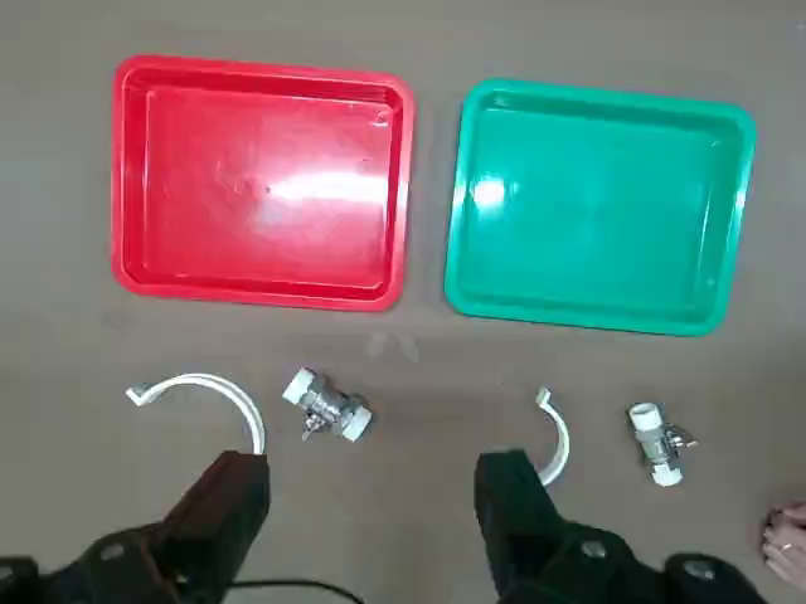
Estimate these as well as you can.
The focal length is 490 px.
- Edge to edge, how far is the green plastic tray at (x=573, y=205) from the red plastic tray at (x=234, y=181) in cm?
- 4.8 centimeters.
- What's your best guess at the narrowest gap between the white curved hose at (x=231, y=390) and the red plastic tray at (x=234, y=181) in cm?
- 9.4 centimeters.
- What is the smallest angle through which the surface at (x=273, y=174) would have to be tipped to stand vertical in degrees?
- 90 deg.
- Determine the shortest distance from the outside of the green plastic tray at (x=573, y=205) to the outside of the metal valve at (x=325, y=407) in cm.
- 15.7 centimeters.
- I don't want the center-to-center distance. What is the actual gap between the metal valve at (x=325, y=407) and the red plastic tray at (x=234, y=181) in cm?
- 7.2 centimeters.
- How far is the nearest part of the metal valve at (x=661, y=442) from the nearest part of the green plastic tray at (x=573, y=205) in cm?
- 8.4 centimeters.
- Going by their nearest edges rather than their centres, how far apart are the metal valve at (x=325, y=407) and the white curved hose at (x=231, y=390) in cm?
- 4.5 centimeters.
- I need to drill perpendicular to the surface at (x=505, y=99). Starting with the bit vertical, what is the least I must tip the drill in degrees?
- 58 deg.
